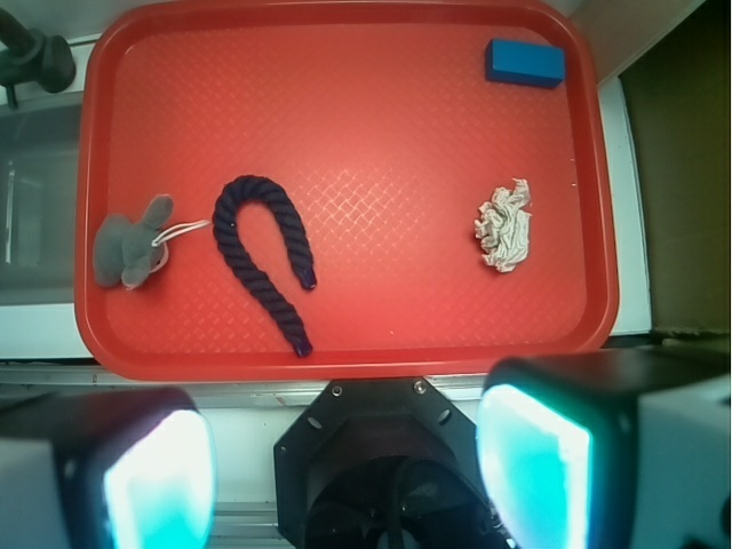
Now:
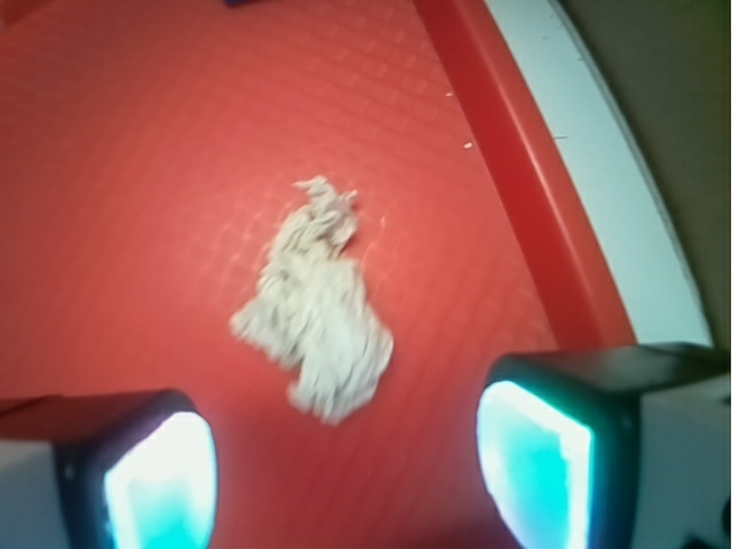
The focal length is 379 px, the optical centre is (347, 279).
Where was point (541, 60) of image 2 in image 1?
[614, 156]
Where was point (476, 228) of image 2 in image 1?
[567, 220]
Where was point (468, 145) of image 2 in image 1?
[573, 184]
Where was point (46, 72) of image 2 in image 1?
[386, 73]
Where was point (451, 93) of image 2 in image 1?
[573, 159]
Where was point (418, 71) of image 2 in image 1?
[562, 144]
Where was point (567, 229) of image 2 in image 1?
[605, 231]
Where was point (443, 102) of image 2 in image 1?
[568, 162]
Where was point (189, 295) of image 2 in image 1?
[440, 209]
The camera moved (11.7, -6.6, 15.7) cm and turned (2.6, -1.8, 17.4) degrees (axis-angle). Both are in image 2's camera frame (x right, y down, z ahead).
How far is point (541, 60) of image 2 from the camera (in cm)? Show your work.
Match in image 1: (614, 156)
Lens distortion: too large to triangulate
Depth ≈ 13.9 cm
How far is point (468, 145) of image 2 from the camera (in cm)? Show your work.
Match in image 1: (573, 184)
Lens distortion: too large to triangulate
Depth ≈ 13.2 cm
